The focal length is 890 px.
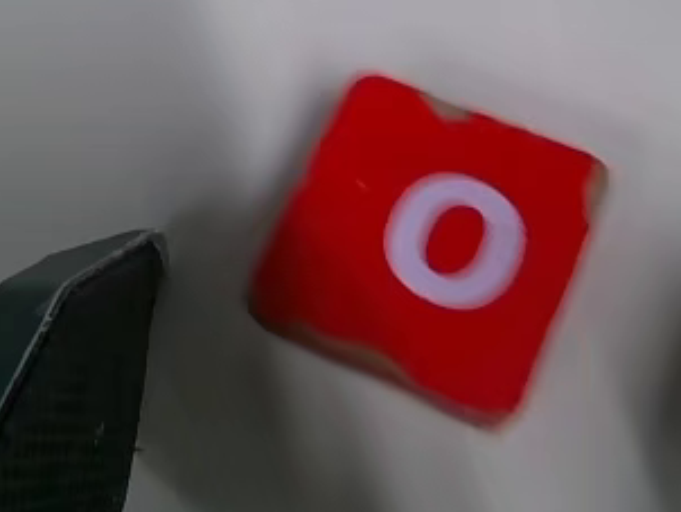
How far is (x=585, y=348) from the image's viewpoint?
10.1 cm

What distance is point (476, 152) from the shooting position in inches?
3.82

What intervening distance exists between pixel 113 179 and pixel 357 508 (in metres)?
0.05

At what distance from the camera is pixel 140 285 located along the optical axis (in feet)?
0.29

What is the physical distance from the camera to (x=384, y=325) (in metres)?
0.09

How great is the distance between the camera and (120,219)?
0.352 ft

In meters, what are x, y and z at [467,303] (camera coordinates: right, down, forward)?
(0.013, 0.005, 0.093)

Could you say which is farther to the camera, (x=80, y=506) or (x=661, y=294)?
(x=661, y=294)

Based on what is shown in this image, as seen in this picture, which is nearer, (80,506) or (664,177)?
(80,506)

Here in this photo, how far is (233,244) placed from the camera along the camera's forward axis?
0.347ft

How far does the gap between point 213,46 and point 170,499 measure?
0.183 ft

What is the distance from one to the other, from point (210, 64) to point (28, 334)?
5.3cm

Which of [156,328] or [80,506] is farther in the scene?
[156,328]

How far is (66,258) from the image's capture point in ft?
0.28

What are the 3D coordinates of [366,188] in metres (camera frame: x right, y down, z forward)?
(0.003, -0.007, 0.097)

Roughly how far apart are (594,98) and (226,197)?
0.151 ft

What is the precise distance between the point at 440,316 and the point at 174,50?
50 millimetres

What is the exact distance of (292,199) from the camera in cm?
9.8

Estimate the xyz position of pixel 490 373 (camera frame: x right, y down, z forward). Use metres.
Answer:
(0.015, 0.012, 0.092)

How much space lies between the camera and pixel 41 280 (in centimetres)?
7.7
